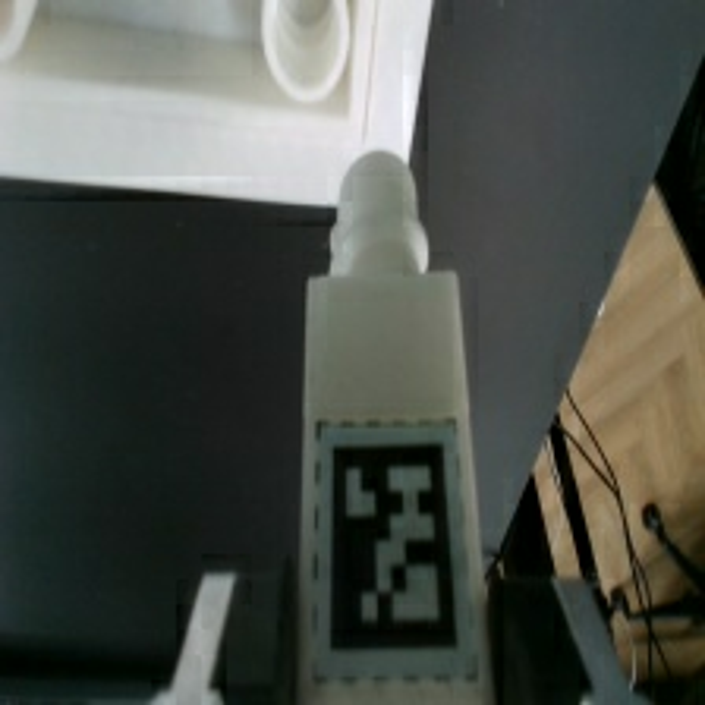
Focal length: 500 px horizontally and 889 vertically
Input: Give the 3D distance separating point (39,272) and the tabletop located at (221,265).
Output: 3.7 inches.
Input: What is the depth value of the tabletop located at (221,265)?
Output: 10.7 inches.
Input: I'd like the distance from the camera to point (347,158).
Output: 8.4 inches.
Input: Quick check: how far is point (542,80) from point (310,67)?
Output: 4.6 inches.
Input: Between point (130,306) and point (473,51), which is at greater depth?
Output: Point (130,306).
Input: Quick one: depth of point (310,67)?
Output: 7.9 inches.
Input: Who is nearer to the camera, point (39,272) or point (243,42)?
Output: Point (243,42).
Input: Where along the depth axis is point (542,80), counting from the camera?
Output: 9.5 inches.
